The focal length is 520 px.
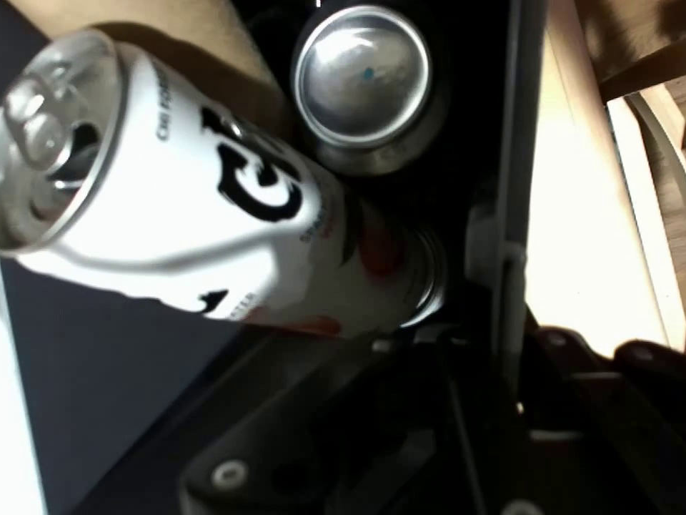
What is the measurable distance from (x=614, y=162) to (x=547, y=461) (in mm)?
428

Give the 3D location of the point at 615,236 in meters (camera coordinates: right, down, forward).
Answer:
(0.241, -0.019, 0.445)

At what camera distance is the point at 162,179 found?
0.131 metres

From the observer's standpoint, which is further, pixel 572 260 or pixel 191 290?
pixel 572 260

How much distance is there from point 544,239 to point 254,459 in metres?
0.431

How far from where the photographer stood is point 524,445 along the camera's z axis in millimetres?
82

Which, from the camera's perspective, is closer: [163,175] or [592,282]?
[163,175]

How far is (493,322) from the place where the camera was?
4.49 inches

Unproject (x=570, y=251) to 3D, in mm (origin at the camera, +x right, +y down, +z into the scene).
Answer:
(207, -6, 461)

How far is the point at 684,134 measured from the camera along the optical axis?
586 millimetres

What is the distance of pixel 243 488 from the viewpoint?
8.3 centimetres

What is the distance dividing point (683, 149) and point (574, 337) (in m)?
0.594

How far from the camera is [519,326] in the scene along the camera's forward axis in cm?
11.1

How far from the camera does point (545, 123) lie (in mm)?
445

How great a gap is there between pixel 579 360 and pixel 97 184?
114 millimetres

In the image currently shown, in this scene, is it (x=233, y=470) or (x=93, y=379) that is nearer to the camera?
(x=233, y=470)

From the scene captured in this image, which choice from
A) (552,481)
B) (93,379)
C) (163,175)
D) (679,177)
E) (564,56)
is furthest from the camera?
(679,177)

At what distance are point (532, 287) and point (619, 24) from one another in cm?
87.7

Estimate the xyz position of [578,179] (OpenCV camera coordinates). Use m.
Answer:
(0.207, -0.069, 0.445)

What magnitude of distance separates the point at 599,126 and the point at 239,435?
0.440 meters

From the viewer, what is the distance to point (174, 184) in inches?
5.25

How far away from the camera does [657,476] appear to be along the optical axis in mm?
72

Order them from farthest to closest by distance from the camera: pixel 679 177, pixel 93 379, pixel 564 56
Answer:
pixel 679 177, pixel 564 56, pixel 93 379
